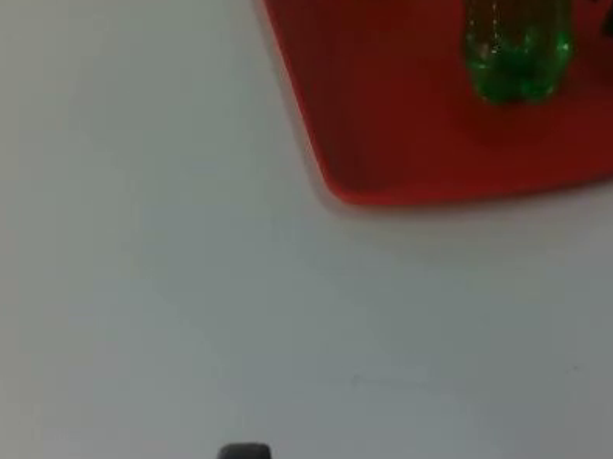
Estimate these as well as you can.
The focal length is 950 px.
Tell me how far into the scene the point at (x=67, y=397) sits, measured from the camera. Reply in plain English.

The depth is 46.1 centimeters.

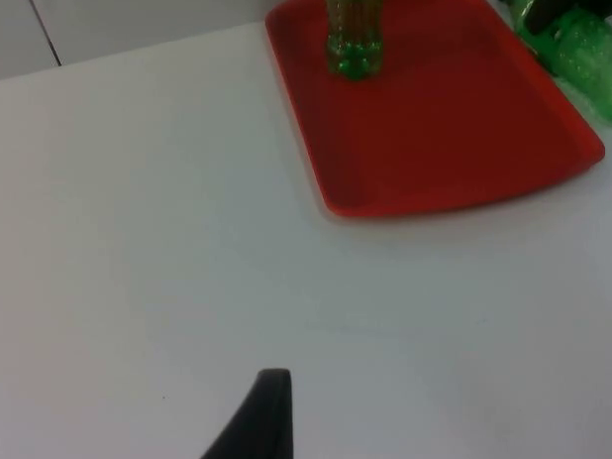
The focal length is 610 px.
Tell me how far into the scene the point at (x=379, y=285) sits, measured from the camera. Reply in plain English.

The depth is 48.1 centimeters.

